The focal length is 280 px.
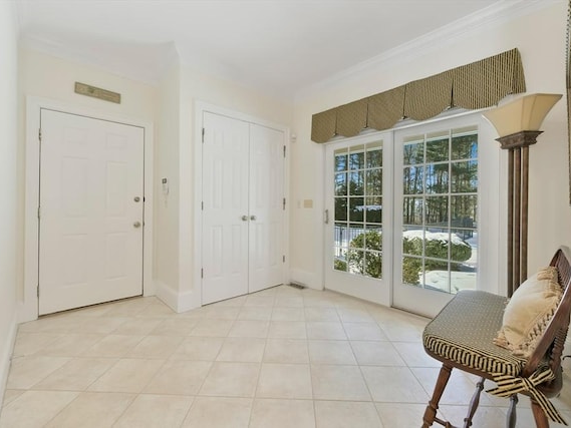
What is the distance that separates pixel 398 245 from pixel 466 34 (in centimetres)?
190

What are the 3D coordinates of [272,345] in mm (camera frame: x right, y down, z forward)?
(-100, 992, 2076)

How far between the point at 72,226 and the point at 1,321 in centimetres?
122

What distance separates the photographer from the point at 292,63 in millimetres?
2918

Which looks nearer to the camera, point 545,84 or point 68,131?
point 545,84

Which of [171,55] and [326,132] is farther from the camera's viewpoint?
[326,132]

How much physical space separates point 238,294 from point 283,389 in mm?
1719

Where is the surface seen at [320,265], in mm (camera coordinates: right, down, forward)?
(436, 639, 3449)

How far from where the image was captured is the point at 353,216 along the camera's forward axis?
10.5 feet

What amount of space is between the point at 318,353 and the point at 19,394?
69.3 inches

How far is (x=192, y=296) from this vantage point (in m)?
2.80

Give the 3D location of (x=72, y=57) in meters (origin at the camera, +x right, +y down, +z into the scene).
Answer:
(-2.06, -1.51, 2.62)

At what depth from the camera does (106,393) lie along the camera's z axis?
1502mm

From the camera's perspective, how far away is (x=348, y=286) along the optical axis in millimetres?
3233

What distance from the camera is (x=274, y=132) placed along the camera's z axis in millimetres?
3547

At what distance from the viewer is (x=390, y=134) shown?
287cm

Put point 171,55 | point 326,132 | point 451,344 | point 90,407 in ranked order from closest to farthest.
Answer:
1. point 451,344
2. point 90,407
3. point 171,55
4. point 326,132

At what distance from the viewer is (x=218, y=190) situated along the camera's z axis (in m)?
3.02

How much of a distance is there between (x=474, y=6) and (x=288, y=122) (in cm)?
214

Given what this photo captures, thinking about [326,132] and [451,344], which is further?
[326,132]

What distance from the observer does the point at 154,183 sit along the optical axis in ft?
10.5

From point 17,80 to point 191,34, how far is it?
5.06 feet

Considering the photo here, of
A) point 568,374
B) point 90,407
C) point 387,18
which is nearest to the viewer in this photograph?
point 90,407
